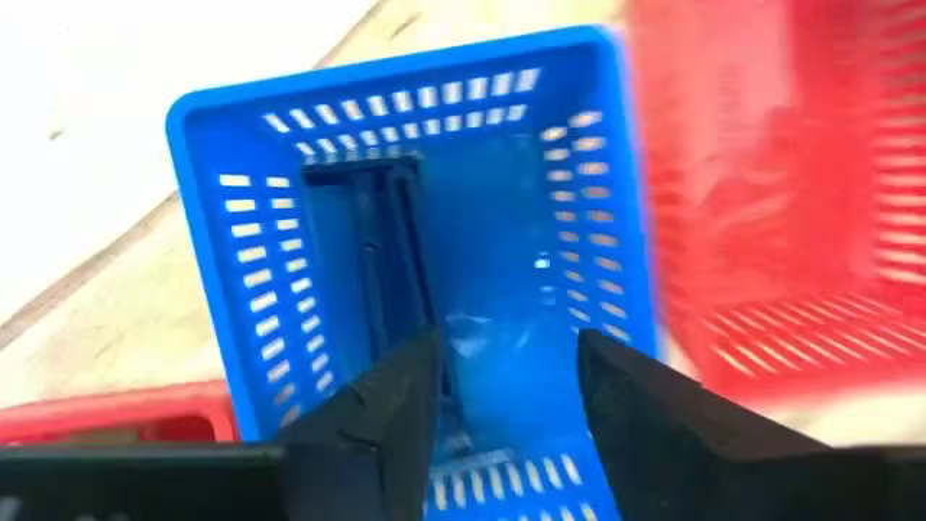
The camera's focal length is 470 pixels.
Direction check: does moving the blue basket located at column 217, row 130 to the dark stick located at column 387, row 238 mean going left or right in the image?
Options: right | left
right
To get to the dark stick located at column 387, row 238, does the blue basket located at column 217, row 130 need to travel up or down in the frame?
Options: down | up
down
